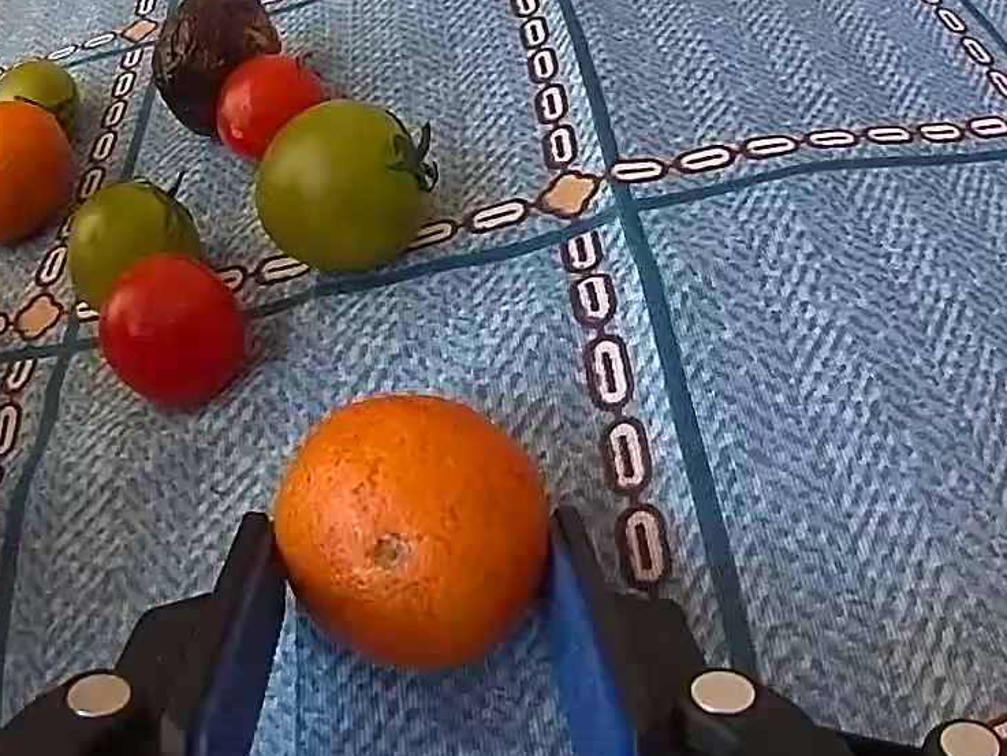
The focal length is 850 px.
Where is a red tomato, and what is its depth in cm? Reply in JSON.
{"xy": [171, 327], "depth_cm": 15.2}
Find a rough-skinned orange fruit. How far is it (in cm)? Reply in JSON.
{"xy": [406, 506], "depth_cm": 10.6}
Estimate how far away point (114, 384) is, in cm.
17.3
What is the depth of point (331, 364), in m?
0.16
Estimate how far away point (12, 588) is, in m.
0.14
